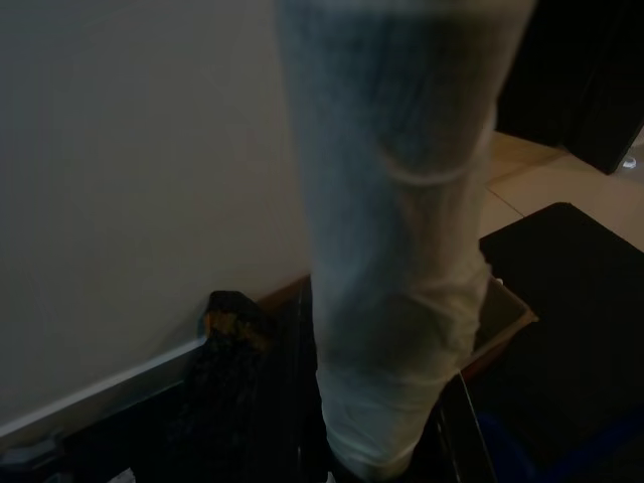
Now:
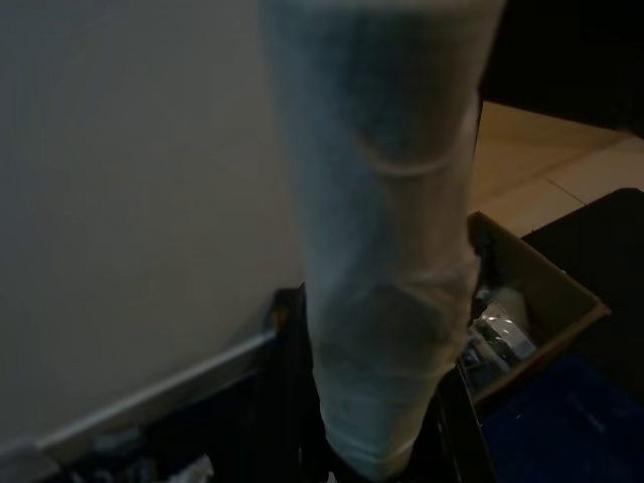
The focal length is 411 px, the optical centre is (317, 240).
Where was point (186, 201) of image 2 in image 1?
[108, 196]
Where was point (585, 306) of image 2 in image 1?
[515, 313]
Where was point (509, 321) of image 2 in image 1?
hidden
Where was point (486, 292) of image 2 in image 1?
hidden
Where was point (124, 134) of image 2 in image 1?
[33, 119]
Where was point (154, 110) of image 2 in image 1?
[69, 95]
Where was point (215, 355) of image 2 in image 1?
[145, 361]
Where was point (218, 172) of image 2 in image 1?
[144, 166]
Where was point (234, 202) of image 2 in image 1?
[163, 199]
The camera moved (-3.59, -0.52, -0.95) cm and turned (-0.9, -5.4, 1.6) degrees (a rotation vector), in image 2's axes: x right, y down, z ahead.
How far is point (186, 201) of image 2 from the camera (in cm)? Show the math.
In image 1: (108, 196)
Lens distortion: small
With the camera's turn undone = (108, 196) rotated by (0.9, 5.4, -1.6) degrees = (153, 197)
Parallax in x = 153 - 186 = -33 px
Pixels from centre = 153 - 317 = -164 px
Depth = (focal length · move right - pixels from centre · move ahead) / parallax = (411 · (-3.59) - (-164) · (-0.95)) / (-33) = (-1475.49 - 155.8) / (-33) = -1631.29 / (-33) = 49.4 cm
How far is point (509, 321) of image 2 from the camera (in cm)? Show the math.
In image 1: hidden, so can't triangulate
Depth by eye ≈ 65.7 cm
